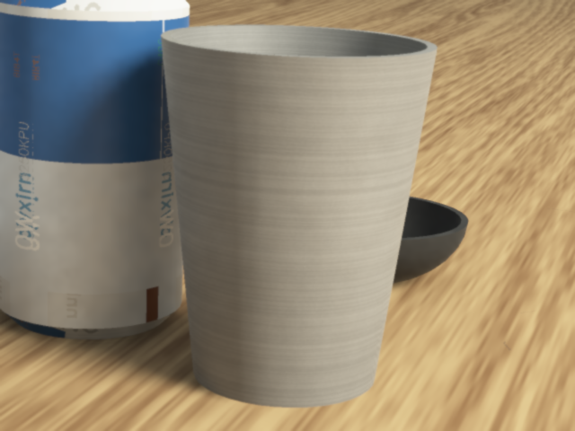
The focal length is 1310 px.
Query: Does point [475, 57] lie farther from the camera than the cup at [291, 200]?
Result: Yes.
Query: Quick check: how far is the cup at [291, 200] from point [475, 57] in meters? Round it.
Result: About 0.97m.
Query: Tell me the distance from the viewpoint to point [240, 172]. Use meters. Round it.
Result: About 0.39m.
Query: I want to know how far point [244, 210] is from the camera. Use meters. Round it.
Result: About 0.39m.
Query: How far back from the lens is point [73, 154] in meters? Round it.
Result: About 0.44m.
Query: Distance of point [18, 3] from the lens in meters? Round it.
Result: About 0.44m.
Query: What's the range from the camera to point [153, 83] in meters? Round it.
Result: About 0.44m.
